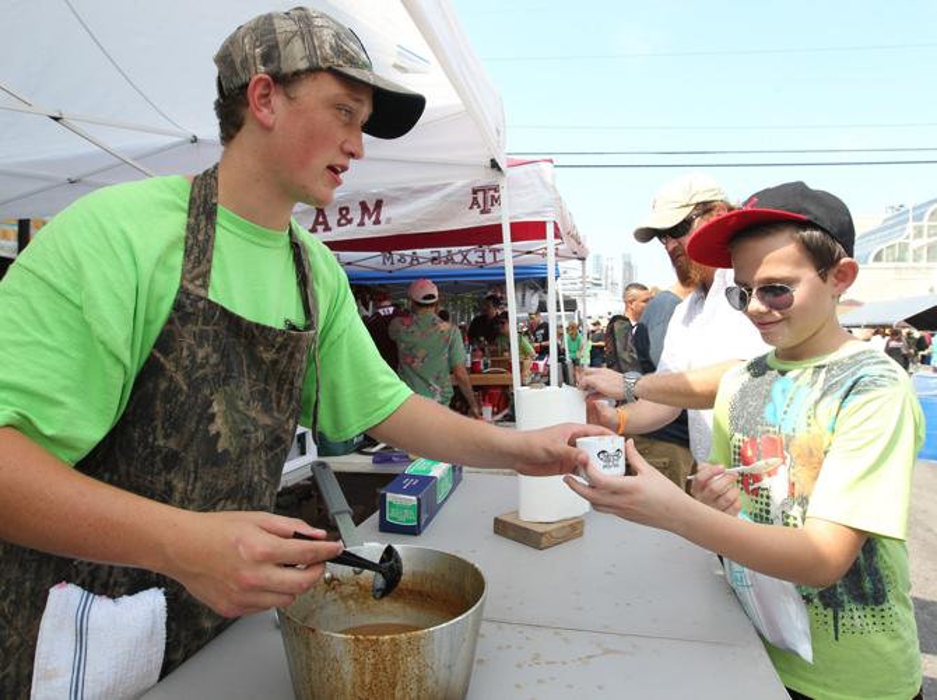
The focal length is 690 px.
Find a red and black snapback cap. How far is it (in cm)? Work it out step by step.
Position in the image: (771, 213)
Edges: (687, 242), (845, 205)
Size in the image = sqrt((845 - 687)**2 + (242 - 205)**2) = 162 px
True size ~ 22.3 cm
Depth = focal length * true size / size in the image = 690 * 22.3 / 162 = 95.0 cm
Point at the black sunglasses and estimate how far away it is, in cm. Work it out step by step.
Position in the image: (764, 296)
Edges: (726, 298), (825, 270)
Size in the image = sqrt((825 - 726)**2 + (298 - 270)**2) = 103 px
True size ~ 14.0 cm
Depth = focal length * true size / size in the image = 690 * 14.0 / 103 = 93.8 cm
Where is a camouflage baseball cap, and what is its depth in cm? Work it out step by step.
Position in the image: (315, 52)
Edges: (234, 32), (424, 105)
Size in the image = sqrt((424 - 234)**2 + (105 - 32)**2) = 204 px
True size ~ 25.0 cm
Depth = focal length * true size / size in the image = 690 * 25.0 / 204 = 84.6 cm
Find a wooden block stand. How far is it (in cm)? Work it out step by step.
Position in the image: (537, 531)
Edges: (495, 528), (581, 534)
Size in the image = sqrt((581 - 495)**2 + (534 - 528)**2) = 86 px
True size ~ 14.5 cm
Depth = focal length * true size / size in the image = 690 * 14.5 / 86 = 116.3 cm
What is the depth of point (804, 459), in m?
0.900
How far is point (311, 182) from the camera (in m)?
0.864
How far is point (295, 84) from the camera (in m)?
0.835
